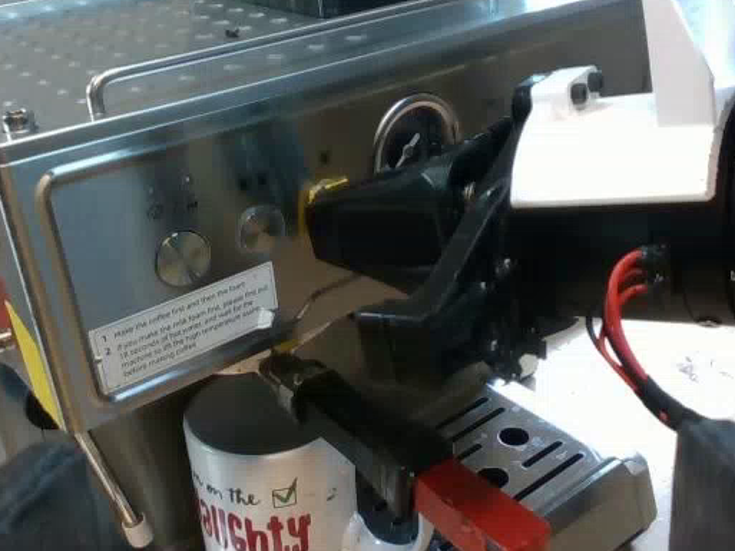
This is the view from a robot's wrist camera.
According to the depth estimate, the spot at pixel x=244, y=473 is 39.1 centimeters from the camera.
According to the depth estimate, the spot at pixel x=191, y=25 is 37.5 centimeters from the camera.
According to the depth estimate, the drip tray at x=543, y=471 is 50.5 centimeters from the camera.
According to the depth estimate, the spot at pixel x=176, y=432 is 44.0 centimeters from the camera.
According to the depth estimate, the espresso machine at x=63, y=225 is 25.6 centimeters from the camera.
